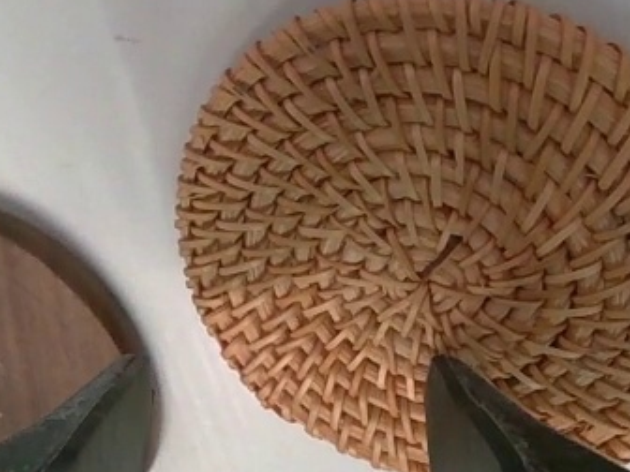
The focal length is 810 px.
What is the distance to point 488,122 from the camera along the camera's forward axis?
125 mm

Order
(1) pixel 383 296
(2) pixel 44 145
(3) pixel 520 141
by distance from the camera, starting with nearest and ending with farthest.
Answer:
(3) pixel 520 141
(1) pixel 383 296
(2) pixel 44 145

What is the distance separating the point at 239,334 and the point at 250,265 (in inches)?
0.65

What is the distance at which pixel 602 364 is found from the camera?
13.2 centimetres

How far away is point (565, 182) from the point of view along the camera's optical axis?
12.3cm

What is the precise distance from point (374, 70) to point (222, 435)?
0.10m

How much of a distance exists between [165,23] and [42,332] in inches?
3.23

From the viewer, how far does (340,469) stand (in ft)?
0.57

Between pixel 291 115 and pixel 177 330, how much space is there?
62 millimetres

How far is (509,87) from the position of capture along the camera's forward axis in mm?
122

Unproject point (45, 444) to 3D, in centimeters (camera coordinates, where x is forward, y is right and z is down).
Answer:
(9.6, -3.3, 2.5)

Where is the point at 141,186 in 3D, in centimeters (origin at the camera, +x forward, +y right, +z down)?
(16.2, -3.5, -1.0)

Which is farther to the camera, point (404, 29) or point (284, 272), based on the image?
point (284, 272)

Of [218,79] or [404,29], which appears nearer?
[404,29]

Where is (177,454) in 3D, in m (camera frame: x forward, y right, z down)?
(0.194, -0.034, 0.053)

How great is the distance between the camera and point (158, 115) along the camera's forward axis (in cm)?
15.3

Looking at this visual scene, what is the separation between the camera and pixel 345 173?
5.44 inches

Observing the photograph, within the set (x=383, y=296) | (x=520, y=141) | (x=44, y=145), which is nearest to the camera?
(x=520, y=141)

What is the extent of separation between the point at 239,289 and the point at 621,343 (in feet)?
0.23

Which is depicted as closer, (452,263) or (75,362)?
(452,263)

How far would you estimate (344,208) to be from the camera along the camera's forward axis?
0.14 meters

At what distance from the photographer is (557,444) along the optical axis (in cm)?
9.9

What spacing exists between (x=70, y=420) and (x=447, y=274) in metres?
0.07
